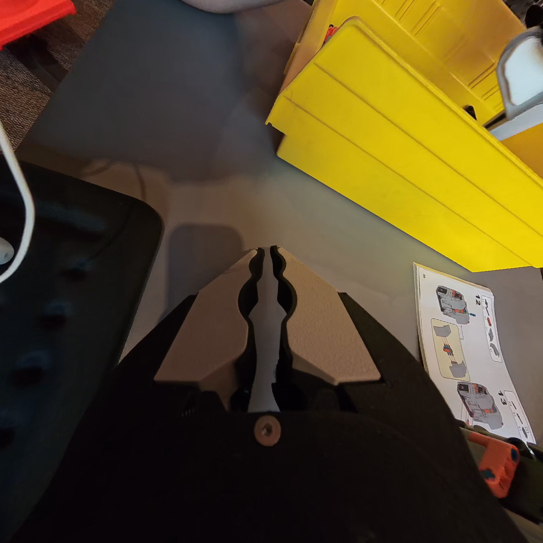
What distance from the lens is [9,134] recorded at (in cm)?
71.6

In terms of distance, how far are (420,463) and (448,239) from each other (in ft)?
0.80

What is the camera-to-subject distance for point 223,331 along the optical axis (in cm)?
7.9

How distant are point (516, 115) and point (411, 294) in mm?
165

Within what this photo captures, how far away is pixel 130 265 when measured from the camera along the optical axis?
0.12m

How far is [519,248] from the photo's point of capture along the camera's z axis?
0.682 feet

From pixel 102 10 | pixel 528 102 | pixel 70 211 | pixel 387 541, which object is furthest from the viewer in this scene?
pixel 102 10

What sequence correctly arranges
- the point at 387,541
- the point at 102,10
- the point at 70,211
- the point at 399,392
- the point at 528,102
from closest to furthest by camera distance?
the point at 387,541, the point at 399,392, the point at 70,211, the point at 528,102, the point at 102,10

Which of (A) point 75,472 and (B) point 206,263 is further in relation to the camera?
(B) point 206,263

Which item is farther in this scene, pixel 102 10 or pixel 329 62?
pixel 102 10

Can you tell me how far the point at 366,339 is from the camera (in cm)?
7.6

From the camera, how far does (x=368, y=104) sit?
0.13 m

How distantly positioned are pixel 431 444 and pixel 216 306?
2.88 inches

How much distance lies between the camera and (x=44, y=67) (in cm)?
80.3

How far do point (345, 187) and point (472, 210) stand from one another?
3.93 inches

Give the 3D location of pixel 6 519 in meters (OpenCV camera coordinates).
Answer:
(-0.095, 0.088, 0.082)

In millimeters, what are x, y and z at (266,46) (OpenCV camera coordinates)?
(-6, -223, 227)

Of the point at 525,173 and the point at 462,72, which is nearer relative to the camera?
the point at 525,173

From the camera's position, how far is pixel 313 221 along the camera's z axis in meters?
0.20

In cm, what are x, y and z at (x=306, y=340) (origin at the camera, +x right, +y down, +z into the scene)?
(1.1, 2.3, 7.6)

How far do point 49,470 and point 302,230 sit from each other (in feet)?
0.62

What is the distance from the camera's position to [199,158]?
0.555 feet
